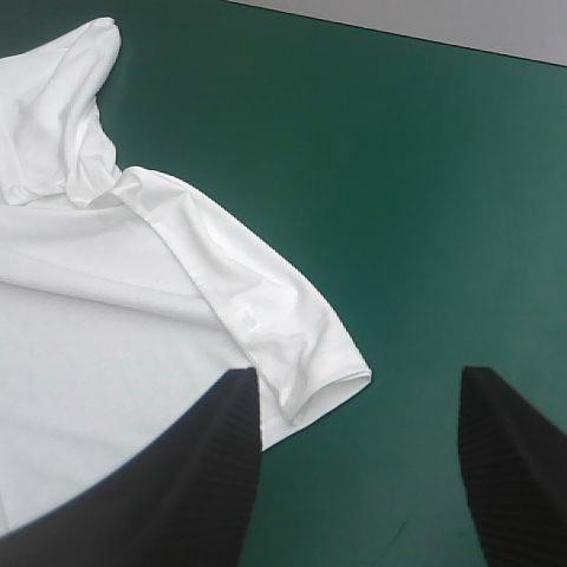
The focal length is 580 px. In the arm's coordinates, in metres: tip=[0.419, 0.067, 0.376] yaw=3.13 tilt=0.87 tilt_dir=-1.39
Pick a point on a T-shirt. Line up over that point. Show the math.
T-shirt: pixel (122, 289)
Spot straight below the gripper: (443, 520)
Error right in the picture ≈ -0.266 m
Error up in the picture ≈ 0.182 m
Picture right, in the arm's axes = (cos(yaw), sin(yaw)) = (cos(3.13), sin(3.13)) = (-1.000, 0.012)
Picture up, in the arm's axes = (-sin(yaw), cos(yaw)) = (-0.012, -1.000)
Move = error right * picture right + error up * picture up = -0.266 * (-1.000, 0.012) + 0.182 * (-0.012, -1.000) = (0.264, -0.185) m
Target = tip + move = (0.419, 0.067) + (0.264, -0.185) = (0.683, -0.118) m
Length of the move = sqrt(0.264^2 + (-0.185)^2) = 0.322 m
Lined up to begin with (within 0.02 m)? 0.322 >= 0.02, so no
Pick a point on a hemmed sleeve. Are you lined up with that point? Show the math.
Hemmed sleeve: pixel (306, 359)
Spot straight below the gripper: (443, 520)
Error right in the picture ≈ -0.096 m
Error up in the picture ≈ 0.110 m
Picture right, in the arm's axes = (cos(yaw), sin(yaw)) = (cos(3.13), sin(3.13)) = (-1.000, 0.012)
Picture up, in the arm's axes = (-sin(yaw), cos(yaw)) = (-0.012, -1.000)
Move = error right * picture right + error up * picture up = -0.096 * (-1.000, 0.012) + 0.110 * (-0.012, -1.000) = (0.095, -0.111) m
Target = tip + move = (0.419, 0.067) + (0.095, -0.111) = (0.514, -0.044) m
Length of the move = sqrt(0.095^2 + (-0.111)^2) = 0.146 m
Lined up (within 0.02 m)? 0.146 >= 0.02, so no
